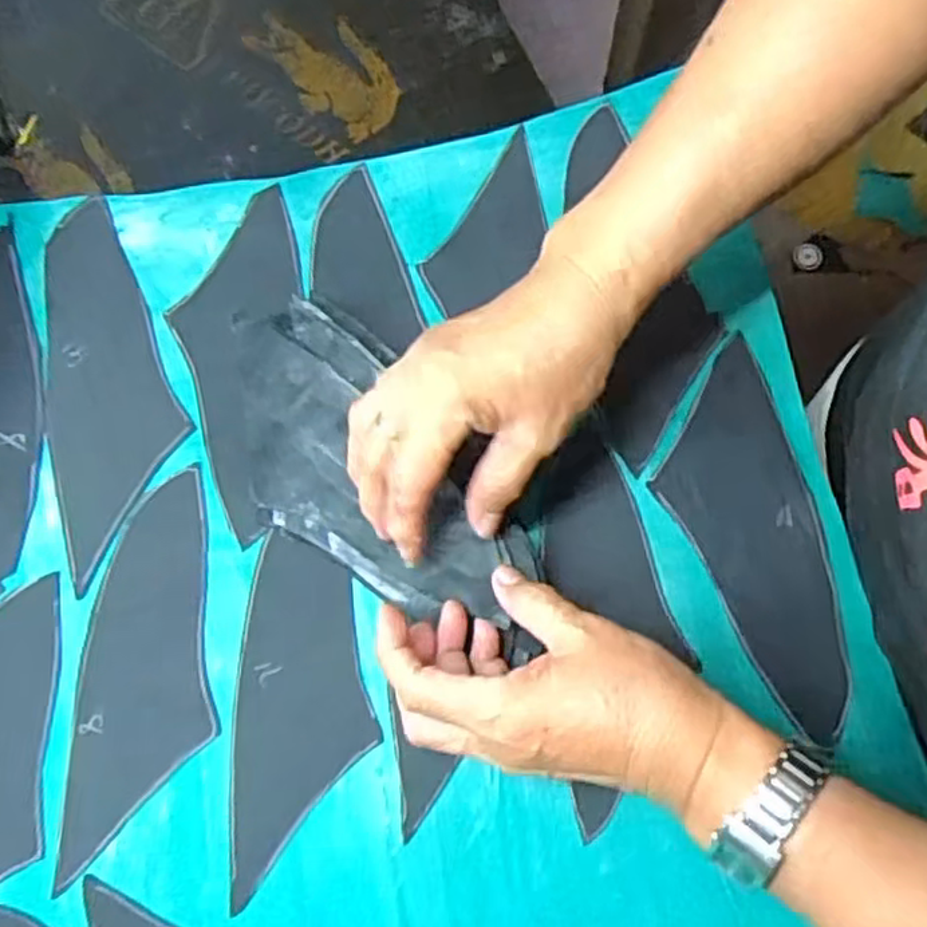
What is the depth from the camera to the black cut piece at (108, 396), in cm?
45.6
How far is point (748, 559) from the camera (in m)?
0.424
